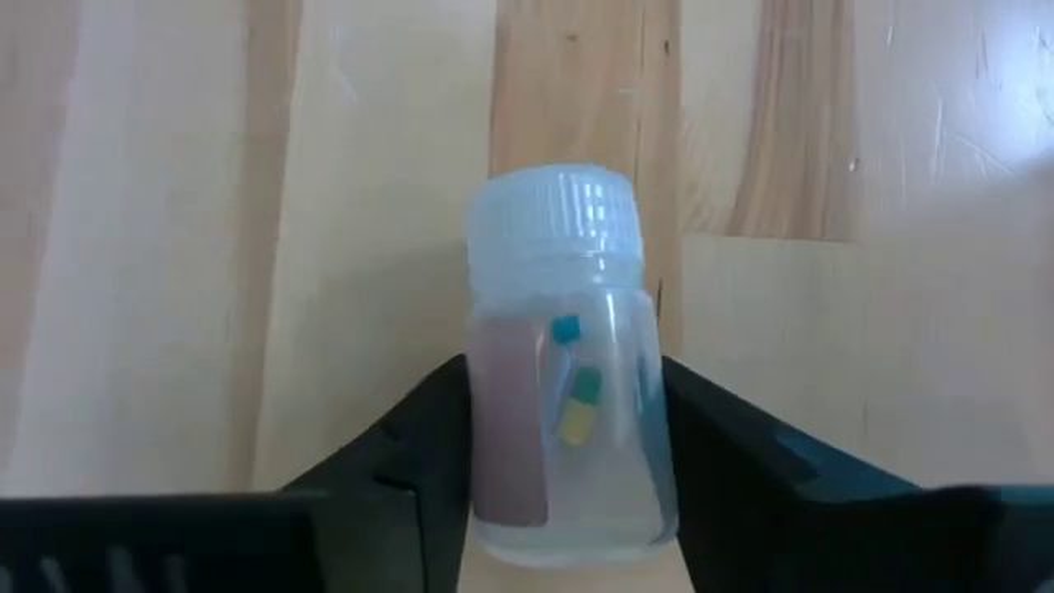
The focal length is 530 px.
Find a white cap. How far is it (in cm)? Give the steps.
Position in the image: (554, 211)
Endpoints: (468, 235), (634, 207)
Apparent span = sqrt((634 - 468)**2 + (235 - 207)**2) = 168 px
Real span ~ 2.9 cm
Depth = focal length * real span / apparent span = 530 * 2.9 / 168 = 9.1 cm
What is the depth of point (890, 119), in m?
0.12
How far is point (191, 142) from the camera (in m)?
0.10
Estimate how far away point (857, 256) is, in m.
0.11
